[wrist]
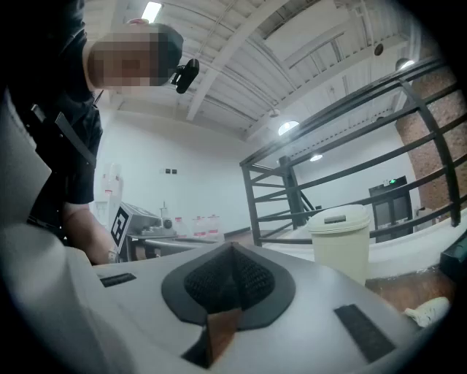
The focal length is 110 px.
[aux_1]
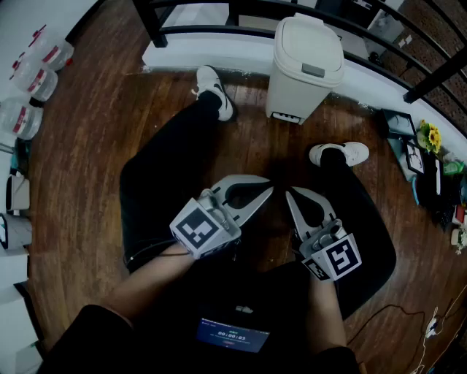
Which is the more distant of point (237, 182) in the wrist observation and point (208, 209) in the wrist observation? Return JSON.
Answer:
{"result": "point (237, 182) in the wrist observation"}
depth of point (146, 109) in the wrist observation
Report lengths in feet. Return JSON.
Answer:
{"result_ft": 7.0}
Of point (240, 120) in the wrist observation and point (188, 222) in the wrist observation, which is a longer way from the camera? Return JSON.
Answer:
{"result": "point (240, 120) in the wrist observation"}
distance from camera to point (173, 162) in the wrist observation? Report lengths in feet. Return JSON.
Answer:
{"result_ft": 7.5}
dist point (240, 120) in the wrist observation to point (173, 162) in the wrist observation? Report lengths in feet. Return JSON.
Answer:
{"result_ft": 8.6}
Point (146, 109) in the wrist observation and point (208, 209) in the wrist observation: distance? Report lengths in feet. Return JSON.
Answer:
{"result_ft": 10.4}
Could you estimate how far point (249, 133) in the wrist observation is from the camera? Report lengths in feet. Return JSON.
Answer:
{"result_ft": 12.5}
